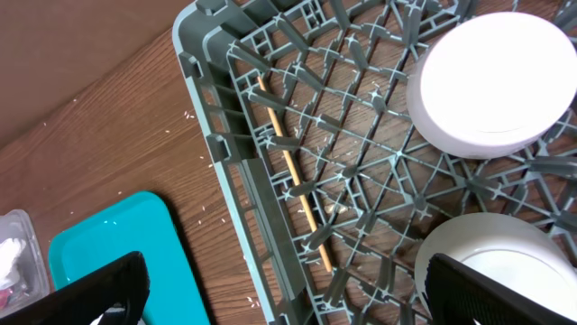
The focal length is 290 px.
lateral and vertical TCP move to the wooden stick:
left by 3 cm, up by 1 cm
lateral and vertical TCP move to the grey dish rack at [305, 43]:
right by 2 cm, up by 5 cm
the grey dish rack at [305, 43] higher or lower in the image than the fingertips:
higher
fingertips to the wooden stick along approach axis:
29 cm
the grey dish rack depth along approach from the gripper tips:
29 cm
